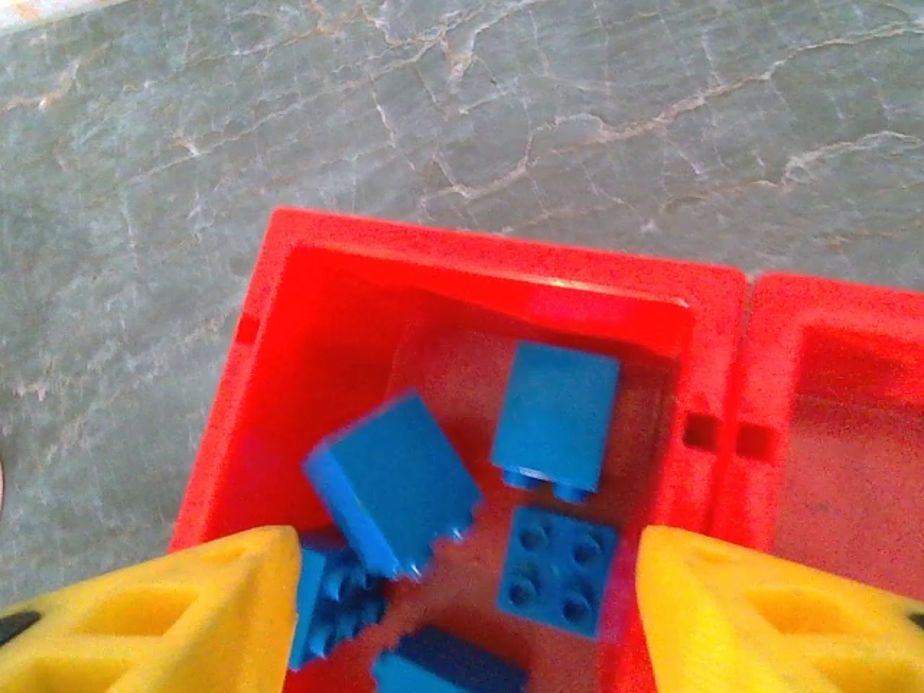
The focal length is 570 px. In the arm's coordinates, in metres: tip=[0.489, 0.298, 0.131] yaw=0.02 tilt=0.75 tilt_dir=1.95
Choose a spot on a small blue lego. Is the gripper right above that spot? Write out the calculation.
Small blue lego: pixel (559, 556)
Where the gripper would land: (554, 520)
Offset right in the image ≈ 0.001 m
Offset up in the image ≈ -0.011 m
Image right, in the arm's axes = (cos(yaw), sin(yaw)) = (cos(0.02), sin(0.02)) = (1.000, 0.020)
Image up, in the arm's axes = (-sin(yaw), cos(yaw)) = (-0.020, 1.000)
Move = offset right × image right + offset up × image up = 0.001 × (1.000, 0.020) + (-0.011) × (-0.020, 1.000) = (0.001, -0.011) m
Goal = tip + move = (0.489, 0.298) + (0.001, -0.011) = (0.490, 0.287) m
Distance to move = √(0.001² + (-0.011)²) = 0.011 m
Lined up (within 0.02 m)? 0.011 < 0.02, so yes
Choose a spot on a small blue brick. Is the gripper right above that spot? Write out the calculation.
Small blue brick: pixel (341, 599)
Where the gripper would land: (554, 520)
Offset right in the image ≈ -0.061 m
Offset up in the image ≈ -0.024 m
Image right, in the arm's axes = (cos(yaw), sin(yaw)) = (cos(0.02), sin(0.02)) = (1.000, 0.020)
Image up, in the arm's axes = (-sin(yaw), cos(yaw)) = (-0.020, 1.000)
Move = offset right × image right + offset up × image up = -0.061 × (1.000, 0.020) + (-0.024) × (-0.020, 1.000) = (-0.061, -0.025) m
Goal = tip + move = (0.489, 0.298) + (-0.061, -0.025) = (0.428, 0.273) m
Distance to move = √((-0.061)² + (-0.025)²) = 0.066 m
Lined up (within 0.02 m)? 0.066 ≥ 0.02, so no
